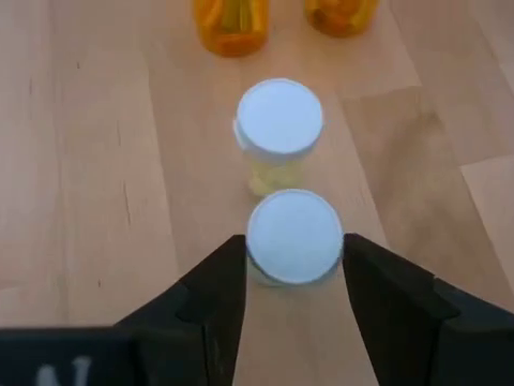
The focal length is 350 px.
**Question:** Is the orange bottle at pixel (231, 20)'s center x pixel coordinate less than the small bottle at pixel (341, 17)'s?
**Answer:** yes

**Question:** In standard pixel coordinates, does the small bottle at pixel (341, 17) have a smaller x-coordinate than the orange bottle at pixel (231, 20)?
**Answer:** no

**Question:** If this image were a map with north pointing down, which of the orange bottle at pixel (231, 20) or the white cap at pixel (280, 119) would lie further north?
**Answer:** the white cap

